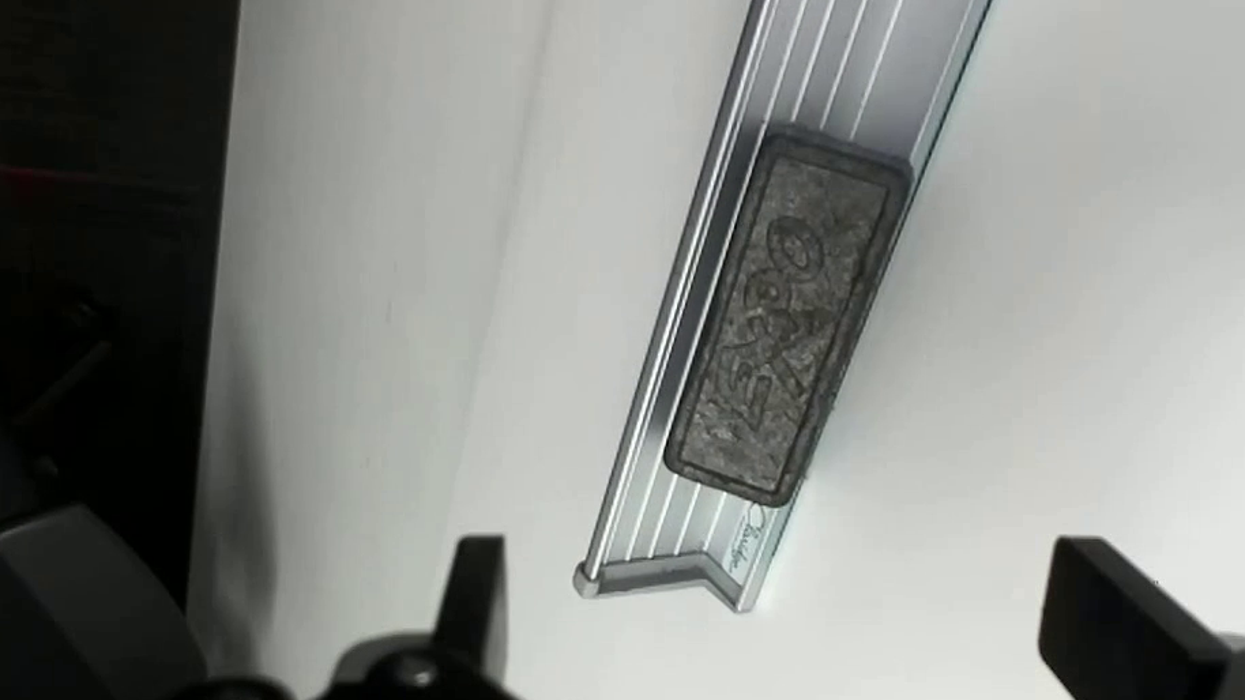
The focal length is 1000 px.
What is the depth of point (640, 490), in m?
0.407
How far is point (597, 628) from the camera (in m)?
0.549
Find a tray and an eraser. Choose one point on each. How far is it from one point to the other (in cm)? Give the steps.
Tray: pixel (659, 512), depth: about 41.8 cm
Eraser: pixel (786, 323), depth: about 34.8 cm
Difference across the image: about 8.0 cm
Depth difference = 41.8 - 34.8 = 7.0 cm
Straight-line distance = sqrt(difference across the image^2 + depth difference^2) = sqrt(8.0^2 + 7.0^2) = 10.6 cm
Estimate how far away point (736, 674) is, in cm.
45.0
